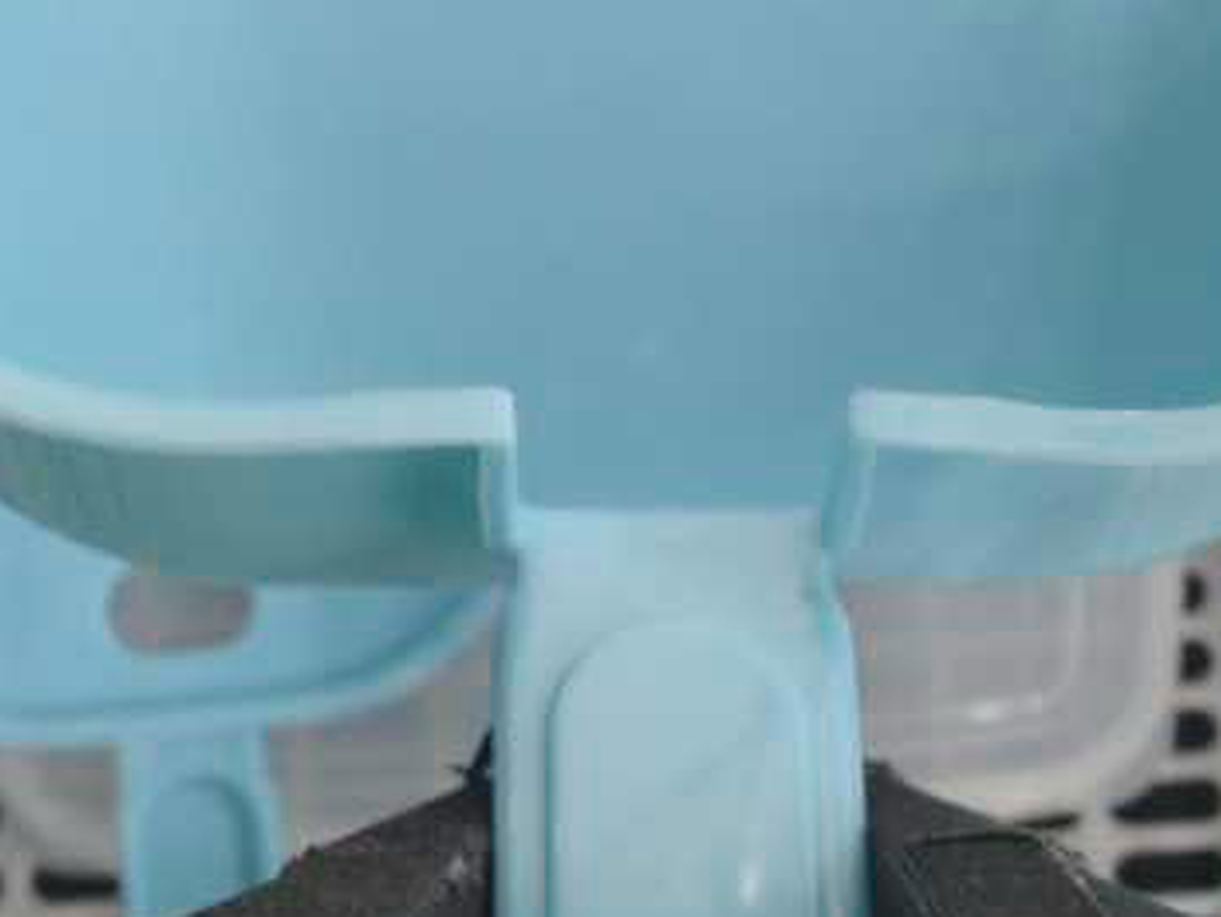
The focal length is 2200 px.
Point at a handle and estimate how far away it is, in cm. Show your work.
Pixel: (201, 818)
Endpoints: (120, 836), (282, 826)
Apparent size = √((282 − 120)² + (836 − 826)²) = 162 px
Real size ≈ 2.7 cm
Distance from the camera = focal length × real size / apparent size = 2200 × 2.7 / 162 = 36.7 cm
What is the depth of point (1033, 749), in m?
0.371
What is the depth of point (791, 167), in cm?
18.3
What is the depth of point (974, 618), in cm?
38.2
